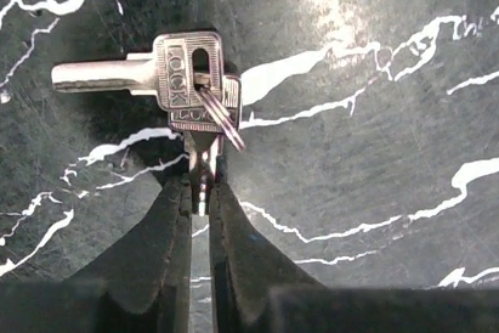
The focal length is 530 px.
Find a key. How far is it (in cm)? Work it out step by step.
Pixel: (151, 73)
Edges: (61, 91), (223, 63)
Span in pixels = √((223 − 61)² + (91 − 63)²) = 164 px
Real span ≈ 4.0 cm
Depth = focal length × real span ÷ span in pixels = 530 × 4.0 ÷ 164 = 12.9 cm
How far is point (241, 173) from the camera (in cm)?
14.8
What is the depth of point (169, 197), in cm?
12.6
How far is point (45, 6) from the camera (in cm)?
11.7
